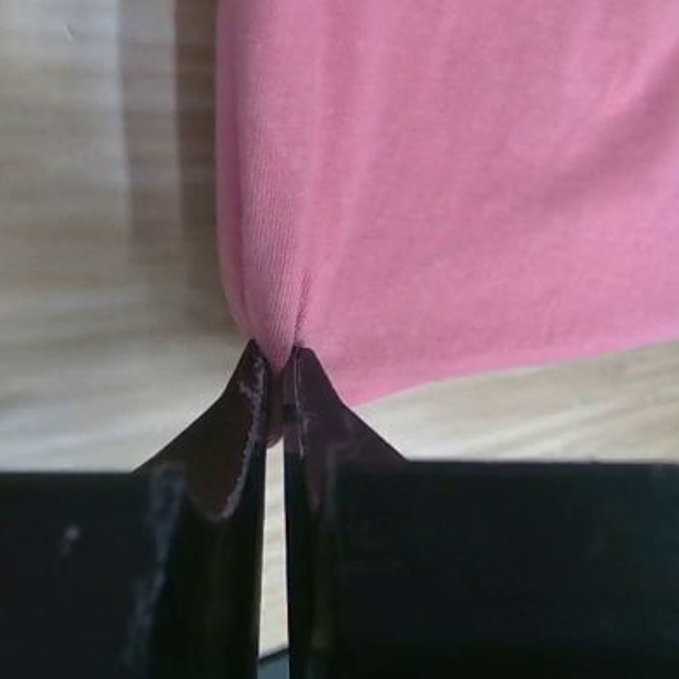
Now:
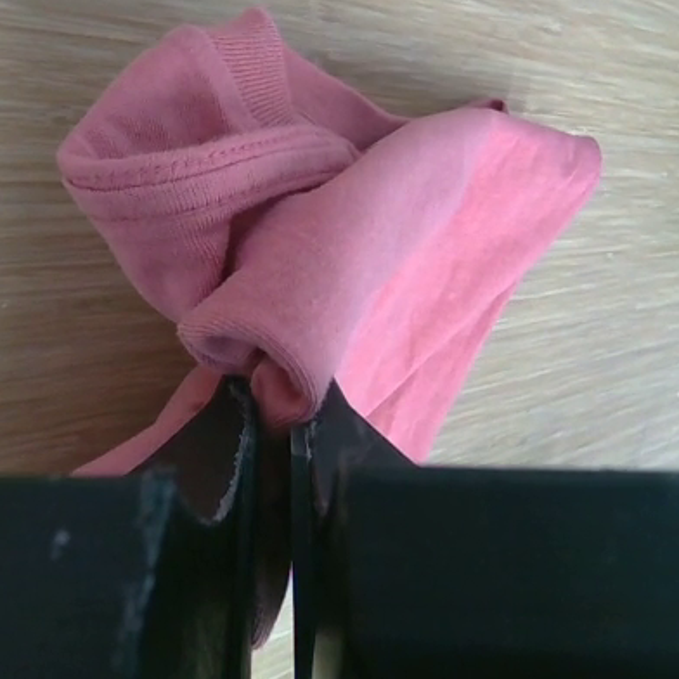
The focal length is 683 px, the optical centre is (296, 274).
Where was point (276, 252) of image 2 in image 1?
moved
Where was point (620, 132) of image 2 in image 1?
out of view
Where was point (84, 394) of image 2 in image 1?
out of view
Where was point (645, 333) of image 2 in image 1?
out of view
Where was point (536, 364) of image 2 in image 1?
out of view
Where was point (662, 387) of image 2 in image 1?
out of view
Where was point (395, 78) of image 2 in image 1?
out of view
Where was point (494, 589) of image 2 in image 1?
on the gripper
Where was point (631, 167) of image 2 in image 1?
out of view
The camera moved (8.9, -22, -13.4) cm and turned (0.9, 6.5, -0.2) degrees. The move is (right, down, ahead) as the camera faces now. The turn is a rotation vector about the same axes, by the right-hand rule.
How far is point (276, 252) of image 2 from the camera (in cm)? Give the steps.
Same point in image 1: it moved, so can't triangulate
Depth by eye ≈ 13.4 cm
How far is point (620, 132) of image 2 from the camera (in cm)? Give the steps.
Same point in image 1: out of view, so can't triangulate
Depth by eye ≈ 35.5 cm
